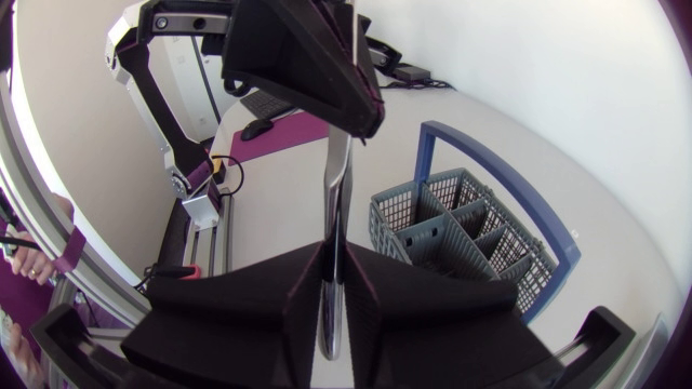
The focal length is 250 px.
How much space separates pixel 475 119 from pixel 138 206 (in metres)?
1.983

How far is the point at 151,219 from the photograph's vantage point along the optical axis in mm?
1434

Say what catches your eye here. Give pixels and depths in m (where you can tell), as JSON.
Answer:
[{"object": "blue hoop handle", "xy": [508, 177]}, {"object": "basket", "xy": [465, 238], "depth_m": 0.232}, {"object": "knife handle", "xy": [336, 195]}]

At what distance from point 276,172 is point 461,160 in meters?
0.449

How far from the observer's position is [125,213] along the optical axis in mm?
1173

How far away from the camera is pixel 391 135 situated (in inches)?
25.88

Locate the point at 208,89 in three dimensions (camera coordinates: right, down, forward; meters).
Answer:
(-1.440, -1.047, 2.361)

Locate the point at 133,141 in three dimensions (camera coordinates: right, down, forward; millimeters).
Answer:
(-1514, -308, 1359)

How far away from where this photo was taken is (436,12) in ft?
2.673

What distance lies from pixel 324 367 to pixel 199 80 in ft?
9.468

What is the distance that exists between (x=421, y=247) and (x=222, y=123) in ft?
3.195

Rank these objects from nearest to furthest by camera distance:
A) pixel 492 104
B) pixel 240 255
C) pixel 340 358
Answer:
1. pixel 340 358
2. pixel 240 255
3. pixel 492 104

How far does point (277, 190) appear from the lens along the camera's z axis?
1.763 ft

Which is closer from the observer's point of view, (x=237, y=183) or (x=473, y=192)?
(x=473, y=192)

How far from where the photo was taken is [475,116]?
2.302ft

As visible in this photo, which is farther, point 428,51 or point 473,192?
point 428,51

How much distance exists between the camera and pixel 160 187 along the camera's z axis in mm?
1627

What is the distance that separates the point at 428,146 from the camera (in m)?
0.262
